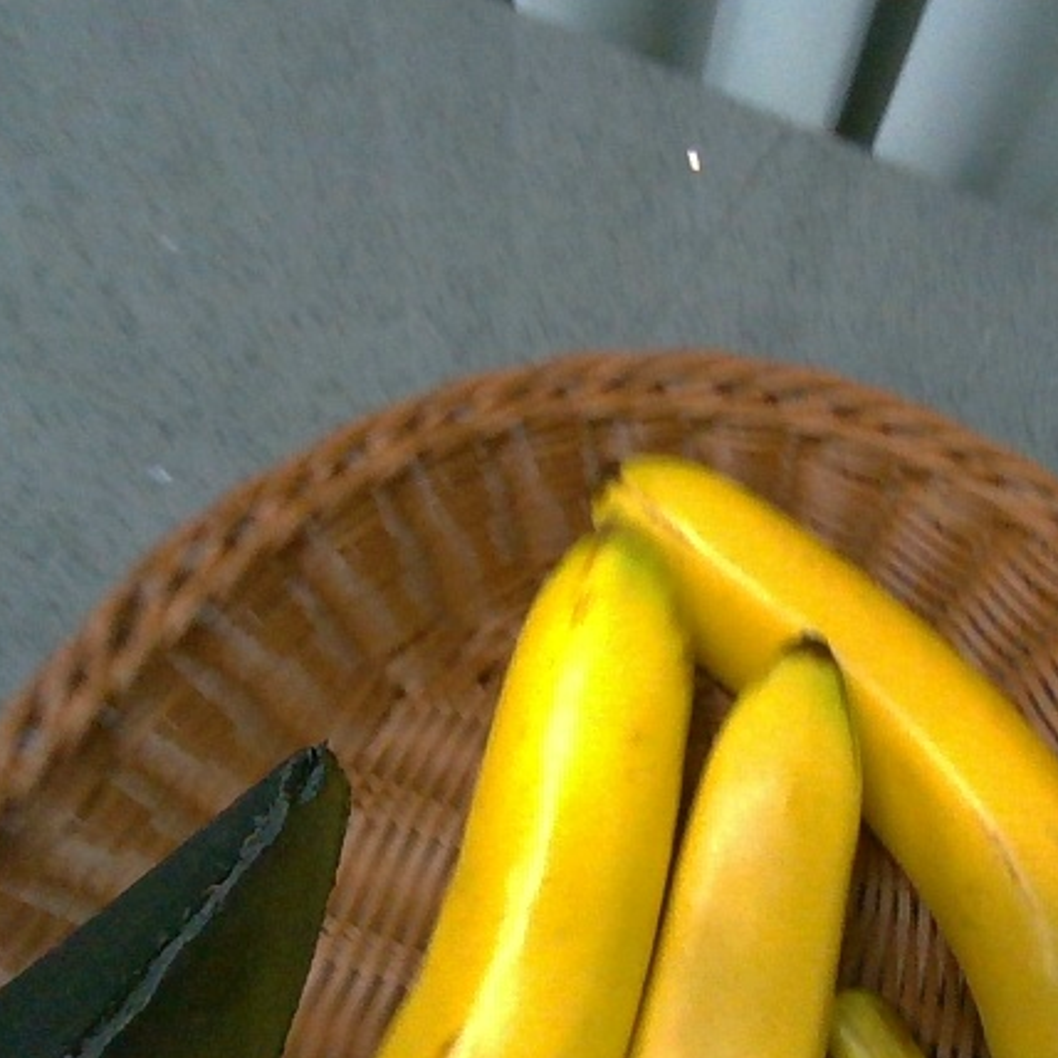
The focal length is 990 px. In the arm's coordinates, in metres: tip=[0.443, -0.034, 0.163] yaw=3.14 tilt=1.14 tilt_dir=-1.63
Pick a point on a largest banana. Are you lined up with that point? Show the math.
Largest banana: pixel (512, 1024)
Spot straight below the gripper: (622, 940)
Gap right in the picture ≈ -0.016 m
Gap up in the picture ≈ -0.014 m
Picture right, in the arm's axes = (cos(yaw), sin(yaw)) = (cos(3.14), sin(3.14)) = (-1.000, 0.002)
Picture up, in the arm's axes = (-sin(yaw), cos(yaw)) = (-0.002, -1.000)
Move = gap right · picture right + gap up · picture up = -0.016 · (-1.000, 0.002) + (-0.014) · (-0.002, -1.000) = (0.016, 0.014) m
Target = tip + move = (0.443, -0.034) + (0.016, 0.014) = (0.459, -0.020) m
Distance to move = √(0.016² + 0.014²) = 0.021 m
Lined up (within 0.02 m)? 0.021 ≥ 0.02, so no
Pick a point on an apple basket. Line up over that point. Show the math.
Apple basket: pixel (342, 604)
Spot straight below the gripper: (622, 940)
Gap right in the picture ≈ -0.061 m
Gap up in the picture ≈ 0.077 m
Picture right, in the arm's axes = (cos(yaw), sin(yaw)) = (cos(3.14), sin(3.14)) = (-1.000, 0.002)
Picture up, in the arm's axes = (-sin(yaw), cos(yaw)) = (-0.002, -1.000)
Move = gap right · picture right + gap up · picture up = -0.061 · (-1.000, 0.002) + 0.077 · (-0.002, -1.000) = (0.061, -0.077) m
Target = tip + move = (0.443, -0.034) + (0.061, -0.077) = (0.504, -0.111) m
Distance to move = √(0.061² + (-0.077)²) = 0.098 m
Lined up before the move (within 0.02 m)? 0.098 ≥ 0.02, so no
